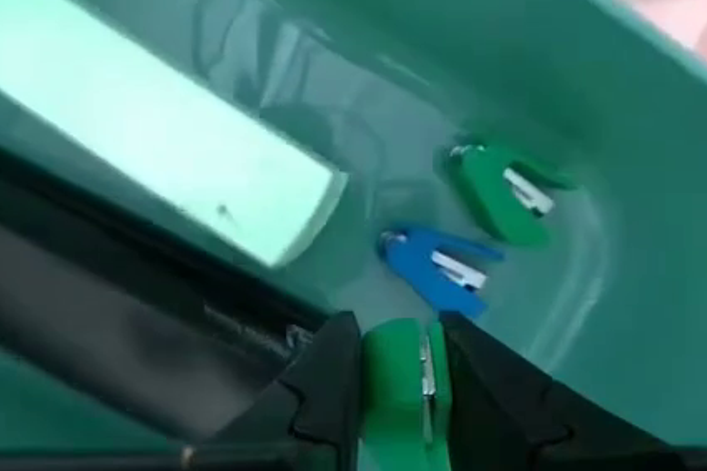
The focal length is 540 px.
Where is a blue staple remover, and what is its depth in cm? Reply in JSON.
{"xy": [418, 248], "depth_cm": 17.0}
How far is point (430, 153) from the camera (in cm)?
17.9
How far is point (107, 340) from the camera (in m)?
0.128
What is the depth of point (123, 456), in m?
0.035
